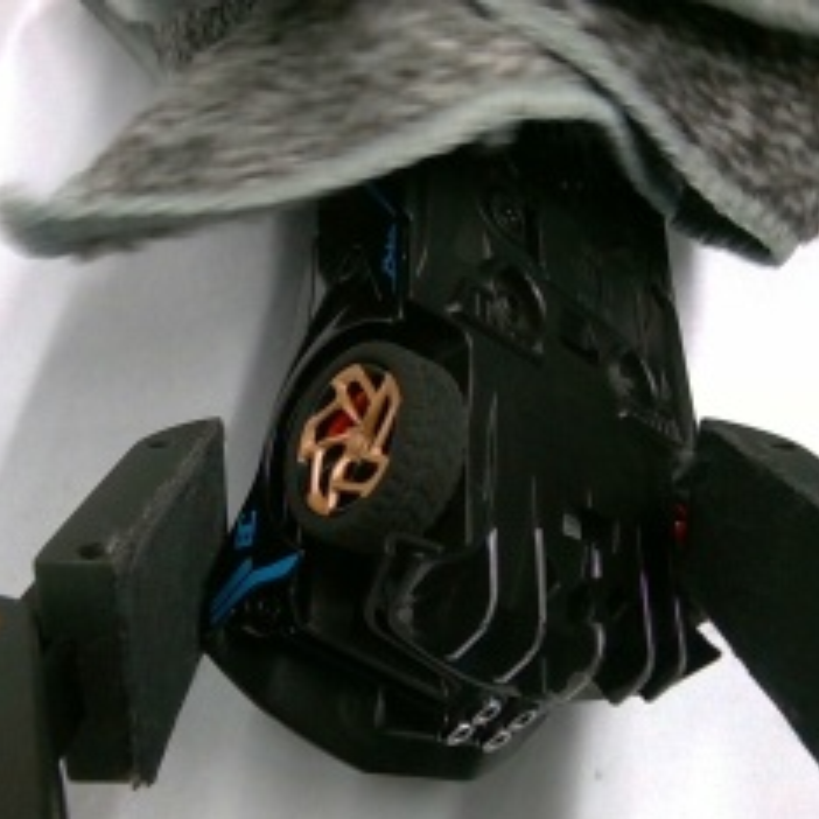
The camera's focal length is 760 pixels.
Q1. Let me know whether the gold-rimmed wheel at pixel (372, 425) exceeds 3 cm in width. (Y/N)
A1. N

